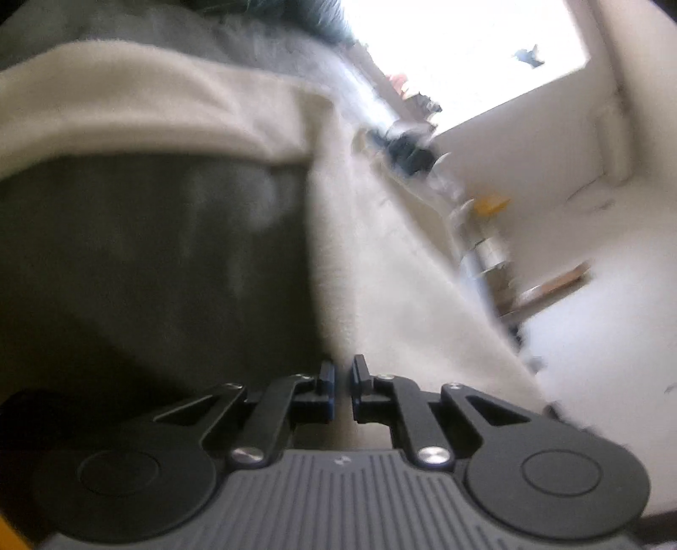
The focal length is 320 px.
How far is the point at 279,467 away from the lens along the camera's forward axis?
61 mm

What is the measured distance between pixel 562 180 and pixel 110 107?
3.212 meters

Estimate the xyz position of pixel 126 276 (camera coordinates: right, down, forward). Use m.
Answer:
(-0.110, -0.007, 0.137)

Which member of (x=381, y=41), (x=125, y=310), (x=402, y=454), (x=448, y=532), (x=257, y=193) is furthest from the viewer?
(x=381, y=41)

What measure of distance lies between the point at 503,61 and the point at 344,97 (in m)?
2.559

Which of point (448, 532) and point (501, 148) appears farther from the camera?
point (501, 148)

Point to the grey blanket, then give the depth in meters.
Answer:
[148,253], 0.152 meters

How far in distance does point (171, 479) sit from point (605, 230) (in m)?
3.048

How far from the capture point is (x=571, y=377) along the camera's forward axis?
1.658m

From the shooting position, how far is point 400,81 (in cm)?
218.6

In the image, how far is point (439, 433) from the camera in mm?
72

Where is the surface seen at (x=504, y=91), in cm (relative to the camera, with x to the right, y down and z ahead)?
(134.1, -162.9, 194.7)

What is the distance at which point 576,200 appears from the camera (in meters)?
2.291

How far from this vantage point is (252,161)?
25.9 cm

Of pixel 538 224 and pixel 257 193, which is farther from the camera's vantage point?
pixel 538 224

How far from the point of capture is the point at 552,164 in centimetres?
218.8

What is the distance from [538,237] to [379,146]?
2.385 m

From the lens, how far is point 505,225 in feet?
8.793
